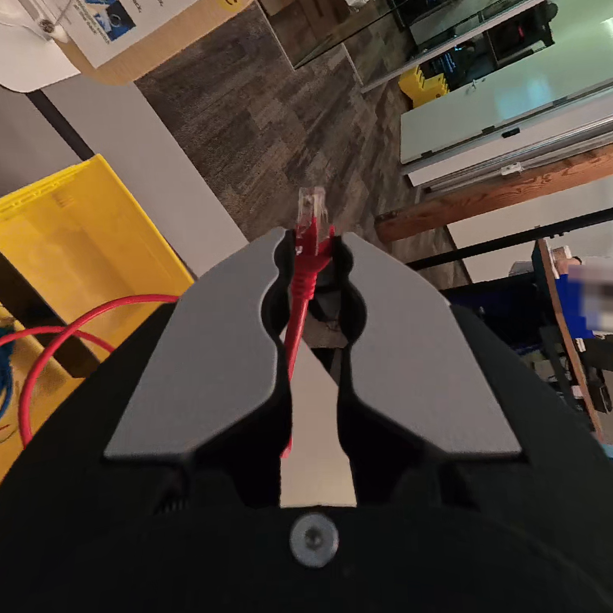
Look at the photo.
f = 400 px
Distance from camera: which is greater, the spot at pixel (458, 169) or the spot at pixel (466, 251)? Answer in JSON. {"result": "spot at pixel (458, 169)"}
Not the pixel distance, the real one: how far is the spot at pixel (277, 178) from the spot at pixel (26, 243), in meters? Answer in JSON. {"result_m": 1.87}
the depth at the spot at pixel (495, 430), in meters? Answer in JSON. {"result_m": 0.07}
